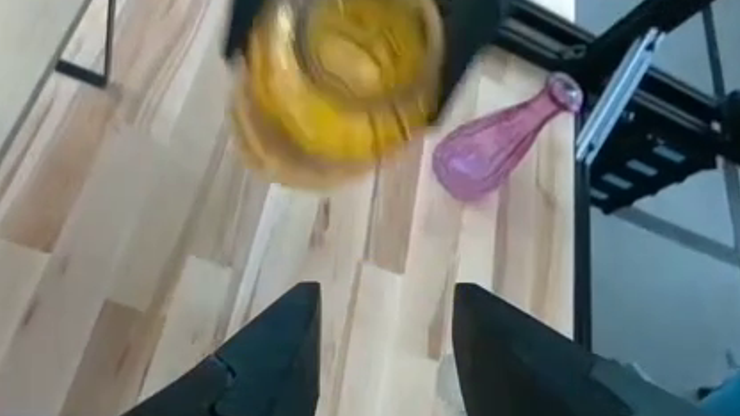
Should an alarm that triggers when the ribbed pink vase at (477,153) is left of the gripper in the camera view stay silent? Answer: yes
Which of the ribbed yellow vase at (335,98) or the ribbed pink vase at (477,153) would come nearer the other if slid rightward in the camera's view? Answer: the ribbed yellow vase
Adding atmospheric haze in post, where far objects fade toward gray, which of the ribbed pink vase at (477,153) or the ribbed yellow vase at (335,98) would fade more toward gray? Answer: the ribbed pink vase
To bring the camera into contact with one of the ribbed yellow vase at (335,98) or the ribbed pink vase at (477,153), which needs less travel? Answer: the ribbed yellow vase
